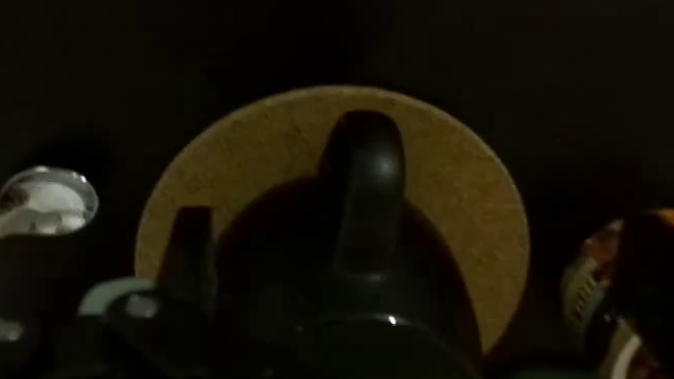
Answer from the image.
How far into the scene is pixel (211, 187), counting from the camera, in centimetres? Reply in plain English.
=> 33.0 centimetres from the camera.
Find the depth of pixel (102, 107). [centimetres] Reply in plain English.
=> About 31.3 centimetres.
Please report the distance between the lens and pixel (13, 33). [centimetres] Reply in plain English.
=> Estimated at 29.3 centimetres.
Guess how far pixel (65, 103) is from the lens. [centimetres] Reply in plain English.
=> It's roughly 31.0 centimetres from the lens.
Is pixel (436, 83) less than 19 centimetres from the camera? Yes or no?
=> no
